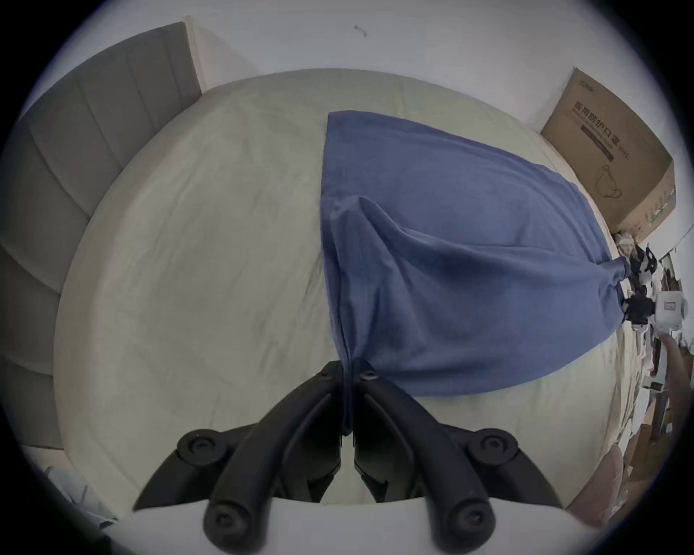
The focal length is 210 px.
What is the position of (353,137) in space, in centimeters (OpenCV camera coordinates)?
(0.8, -18.1, 22.3)

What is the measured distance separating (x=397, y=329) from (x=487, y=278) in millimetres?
100

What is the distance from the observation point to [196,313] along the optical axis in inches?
5.12

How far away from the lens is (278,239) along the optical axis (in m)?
0.159

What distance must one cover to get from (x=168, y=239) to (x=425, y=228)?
0.831 feet

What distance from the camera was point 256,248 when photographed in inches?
6.08

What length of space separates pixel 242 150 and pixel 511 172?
1.309 ft

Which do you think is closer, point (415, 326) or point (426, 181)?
point (415, 326)

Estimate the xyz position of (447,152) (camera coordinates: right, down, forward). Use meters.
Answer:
(0.136, -0.172, 0.224)

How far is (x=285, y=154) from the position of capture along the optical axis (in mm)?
206

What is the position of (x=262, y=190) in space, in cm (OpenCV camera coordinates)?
(-8.4, -8.8, 18.0)

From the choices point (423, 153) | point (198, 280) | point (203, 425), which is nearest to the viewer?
point (203, 425)

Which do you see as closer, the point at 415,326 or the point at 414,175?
the point at 415,326

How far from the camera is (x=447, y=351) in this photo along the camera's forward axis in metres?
0.137

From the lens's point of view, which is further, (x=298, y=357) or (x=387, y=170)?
(x=387, y=170)

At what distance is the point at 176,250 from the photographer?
0.150 metres

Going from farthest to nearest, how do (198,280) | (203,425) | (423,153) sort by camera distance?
(423,153) → (198,280) → (203,425)

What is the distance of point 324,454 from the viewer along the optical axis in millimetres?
69

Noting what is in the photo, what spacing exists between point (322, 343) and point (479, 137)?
44.4cm

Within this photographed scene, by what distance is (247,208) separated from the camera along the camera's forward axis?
0.171m

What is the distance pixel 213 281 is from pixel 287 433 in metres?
0.133

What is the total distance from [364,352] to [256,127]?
337 mm

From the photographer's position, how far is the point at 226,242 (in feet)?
0.510
